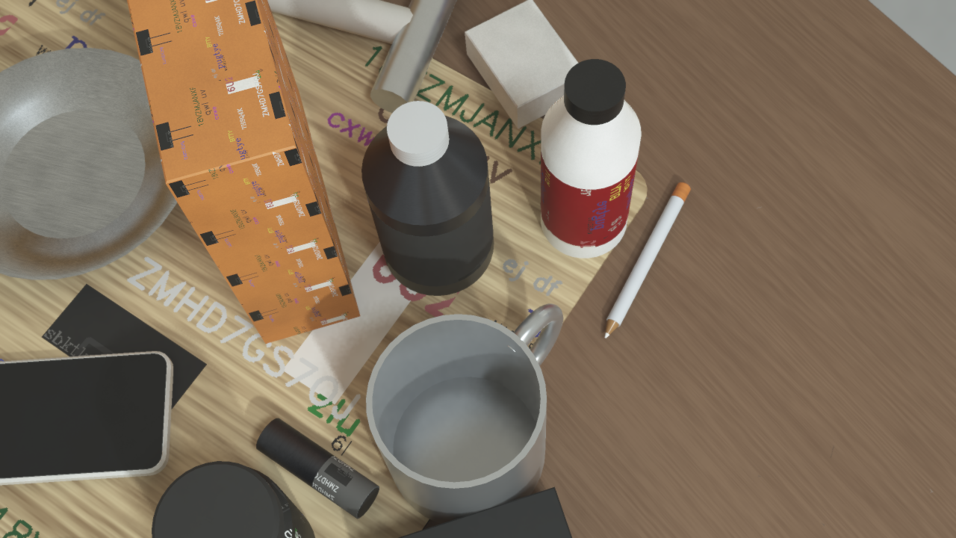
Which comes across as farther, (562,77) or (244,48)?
(562,77)

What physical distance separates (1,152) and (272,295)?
236 millimetres

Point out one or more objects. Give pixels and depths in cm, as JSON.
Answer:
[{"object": "box", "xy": [520, 60], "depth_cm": 72.9}, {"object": "pen", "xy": [647, 258], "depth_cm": 69.5}]

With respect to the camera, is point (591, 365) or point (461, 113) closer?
point (591, 365)

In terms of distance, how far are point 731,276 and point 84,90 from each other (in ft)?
1.387

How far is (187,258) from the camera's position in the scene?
2.346 ft

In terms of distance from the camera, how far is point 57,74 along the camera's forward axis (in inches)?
29.66

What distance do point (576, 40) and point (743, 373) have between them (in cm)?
24.4

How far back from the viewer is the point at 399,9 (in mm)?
751

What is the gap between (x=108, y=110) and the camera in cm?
75.4

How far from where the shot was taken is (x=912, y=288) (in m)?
0.689

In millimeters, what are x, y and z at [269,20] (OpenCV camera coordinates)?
(-110, -131, 621)

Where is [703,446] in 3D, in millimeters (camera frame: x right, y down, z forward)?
(126, 99, 658)

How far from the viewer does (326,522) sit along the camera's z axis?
2.125ft

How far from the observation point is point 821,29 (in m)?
0.763

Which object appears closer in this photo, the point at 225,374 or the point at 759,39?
the point at 225,374

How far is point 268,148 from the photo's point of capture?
0.508m

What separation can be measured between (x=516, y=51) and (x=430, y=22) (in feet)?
0.195
